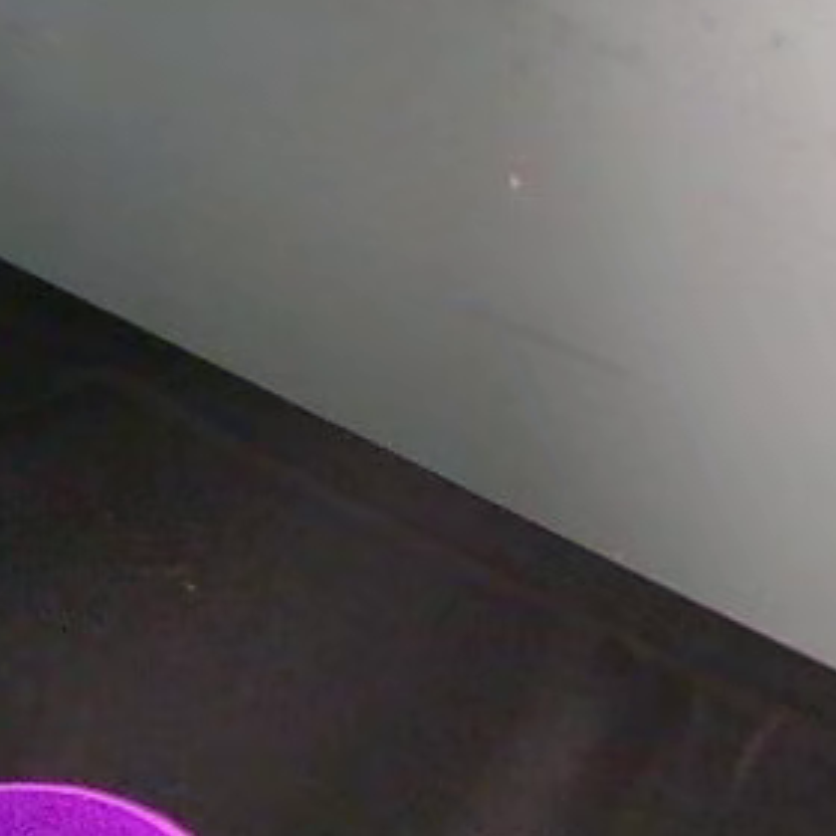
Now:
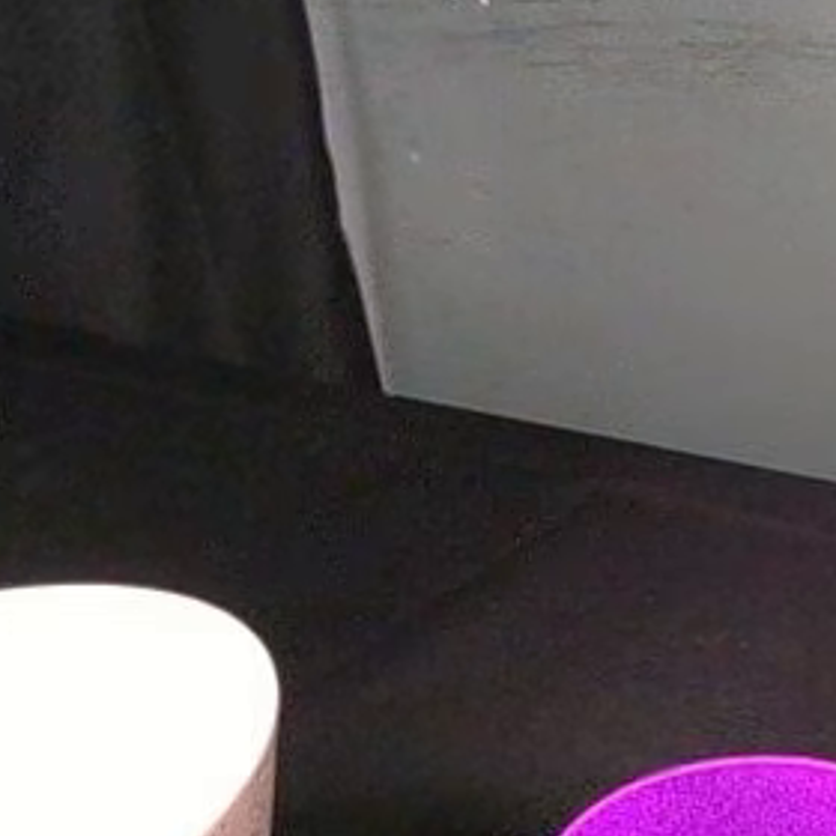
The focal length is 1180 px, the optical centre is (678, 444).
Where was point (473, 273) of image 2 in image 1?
[53, 77]
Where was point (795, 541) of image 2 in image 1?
[286, 486]
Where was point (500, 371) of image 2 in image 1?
[60, 192]
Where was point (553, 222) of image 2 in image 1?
[158, 55]
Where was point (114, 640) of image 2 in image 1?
out of view
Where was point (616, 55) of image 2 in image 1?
out of view
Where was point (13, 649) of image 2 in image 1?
out of view
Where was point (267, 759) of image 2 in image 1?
out of view
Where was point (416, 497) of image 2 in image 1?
out of view
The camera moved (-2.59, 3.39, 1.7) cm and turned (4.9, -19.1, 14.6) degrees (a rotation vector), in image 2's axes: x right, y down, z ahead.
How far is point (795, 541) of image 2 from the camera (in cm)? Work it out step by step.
Match in image 1: (286, 486)
Lens distortion: small
Without the rotation = (286, 486) rotated by (-4.9, 19.1, -14.6) degrees = (722, 628)
Disparity in y = 628 − 541 = 87 px
Pixels from centre = 628 − 444 = 184 px
Depth = (focal length × move down − pixels from centre × move ahead) ÷ disparity = (1180 × 3.39 − 184 × 1.7) ÷ 87 = (4000.2 − 312.8) ÷ 87 = 3687.4 ÷ 87 = 42.4 cm
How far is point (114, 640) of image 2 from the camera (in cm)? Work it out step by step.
Match in image 1: out of view, so can't triangulate
Depth by eye ≈ 25.7 cm
